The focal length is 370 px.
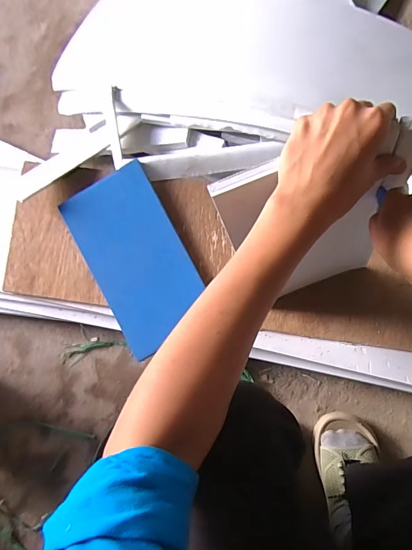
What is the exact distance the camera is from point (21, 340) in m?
0.744

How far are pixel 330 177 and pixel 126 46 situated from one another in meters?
0.646

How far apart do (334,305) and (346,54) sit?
1.285ft

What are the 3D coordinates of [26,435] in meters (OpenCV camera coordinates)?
(-0.329, 0.306, 0.683)

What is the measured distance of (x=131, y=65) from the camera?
75.8 centimetres

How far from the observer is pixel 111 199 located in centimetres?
62.6

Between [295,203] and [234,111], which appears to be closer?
[295,203]

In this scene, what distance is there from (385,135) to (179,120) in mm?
451

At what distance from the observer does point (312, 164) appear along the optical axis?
28.1cm

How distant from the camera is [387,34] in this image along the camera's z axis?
64.8cm

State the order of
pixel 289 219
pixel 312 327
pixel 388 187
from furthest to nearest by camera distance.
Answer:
1. pixel 312 327
2. pixel 388 187
3. pixel 289 219

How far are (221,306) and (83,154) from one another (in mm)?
563

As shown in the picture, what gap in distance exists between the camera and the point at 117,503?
17.9 centimetres

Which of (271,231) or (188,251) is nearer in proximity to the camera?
(271,231)

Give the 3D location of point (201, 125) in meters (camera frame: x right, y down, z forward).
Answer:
(0.002, -0.229, 0.667)

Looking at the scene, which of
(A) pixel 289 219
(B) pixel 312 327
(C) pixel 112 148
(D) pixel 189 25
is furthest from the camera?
(D) pixel 189 25

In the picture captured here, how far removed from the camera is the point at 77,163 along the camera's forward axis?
715mm

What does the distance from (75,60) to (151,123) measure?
8.54 inches

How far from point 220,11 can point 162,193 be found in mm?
346

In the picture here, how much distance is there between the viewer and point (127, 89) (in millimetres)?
734

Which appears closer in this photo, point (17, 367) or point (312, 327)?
point (312, 327)

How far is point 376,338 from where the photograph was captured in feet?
1.677

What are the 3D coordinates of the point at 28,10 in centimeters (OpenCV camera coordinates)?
(-35.9, -53.4, 97.3)
